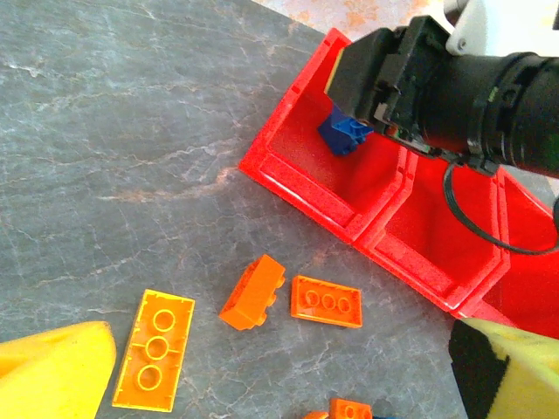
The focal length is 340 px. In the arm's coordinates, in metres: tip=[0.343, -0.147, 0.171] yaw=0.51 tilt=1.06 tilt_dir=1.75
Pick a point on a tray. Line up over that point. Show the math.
Tray: at (297, 174)
Where the gripper would land: (163, 373)
Offset right in the picture ≈ 0.079 m
Offset up in the picture ≈ 0.150 m
Picture right, in the arm's axes = (cos(yaw), sin(yaw)) = (cos(0.51), sin(0.51)) = (0.873, 0.488)
Picture up, in the arm's axes = (-sin(yaw), cos(yaw)) = (-0.488, 0.873)
Move = offset right × picture right + offset up × picture up = 0.079 × (0.873, 0.488) + 0.150 × (-0.488, 0.873) = (-0.004, 0.170) m
New position = tip + move = (0.343, -0.147) + (-0.004, 0.170) = (0.339, 0.023) m
Distance to move = √((-0.004)² + 0.170²) = 0.170 m
Lined up before moving (within 0.02 m)? 0.170 ≥ 0.02, so no
